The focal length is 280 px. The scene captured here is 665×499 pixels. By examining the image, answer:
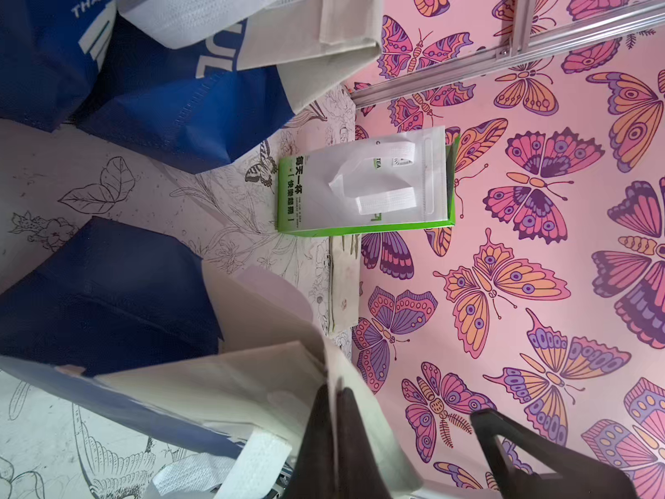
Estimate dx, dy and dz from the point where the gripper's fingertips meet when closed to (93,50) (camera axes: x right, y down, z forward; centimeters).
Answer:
(-15.1, -16.6, 7.9)

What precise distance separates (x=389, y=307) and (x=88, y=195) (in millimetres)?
631

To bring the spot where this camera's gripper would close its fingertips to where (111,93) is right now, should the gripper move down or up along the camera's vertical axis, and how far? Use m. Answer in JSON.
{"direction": "up", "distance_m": 0.156}

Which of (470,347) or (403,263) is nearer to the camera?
(470,347)

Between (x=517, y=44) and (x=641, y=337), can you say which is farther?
(x=517, y=44)

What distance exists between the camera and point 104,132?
0.246 metres

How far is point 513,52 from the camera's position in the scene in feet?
1.916

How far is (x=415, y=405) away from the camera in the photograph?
681mm

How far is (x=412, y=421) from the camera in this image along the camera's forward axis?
681 millimetres

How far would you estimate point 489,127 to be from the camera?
2.112 feet

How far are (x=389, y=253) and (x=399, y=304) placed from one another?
12.8 centimetres

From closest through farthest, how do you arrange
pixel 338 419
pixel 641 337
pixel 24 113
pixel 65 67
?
pixel 338 419, pixel 65 67, pixel 24 113, pixel 641 337

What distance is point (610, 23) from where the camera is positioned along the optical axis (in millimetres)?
522

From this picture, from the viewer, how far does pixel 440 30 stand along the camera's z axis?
0.571m

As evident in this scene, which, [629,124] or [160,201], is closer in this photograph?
[160,201]

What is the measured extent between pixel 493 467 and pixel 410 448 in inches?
24.46

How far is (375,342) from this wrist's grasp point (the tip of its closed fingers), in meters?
0.682

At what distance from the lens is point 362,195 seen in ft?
1.295

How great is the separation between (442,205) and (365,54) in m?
0.244

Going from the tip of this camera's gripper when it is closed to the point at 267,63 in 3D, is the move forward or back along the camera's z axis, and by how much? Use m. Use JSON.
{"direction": "forward", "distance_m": 0.067}

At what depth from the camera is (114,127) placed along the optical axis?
238mm

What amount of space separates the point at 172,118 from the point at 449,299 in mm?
629

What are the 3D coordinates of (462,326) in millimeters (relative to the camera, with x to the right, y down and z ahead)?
(298, 165, 641)

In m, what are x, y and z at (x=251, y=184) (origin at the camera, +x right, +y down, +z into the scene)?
(-0.124, -0.094, 0.430)

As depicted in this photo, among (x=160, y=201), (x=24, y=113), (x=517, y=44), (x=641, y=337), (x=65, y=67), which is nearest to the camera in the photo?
(x=65, y=67)

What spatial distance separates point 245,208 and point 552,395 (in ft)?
2.187

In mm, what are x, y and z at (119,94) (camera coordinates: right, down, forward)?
(-155, -106, 204)
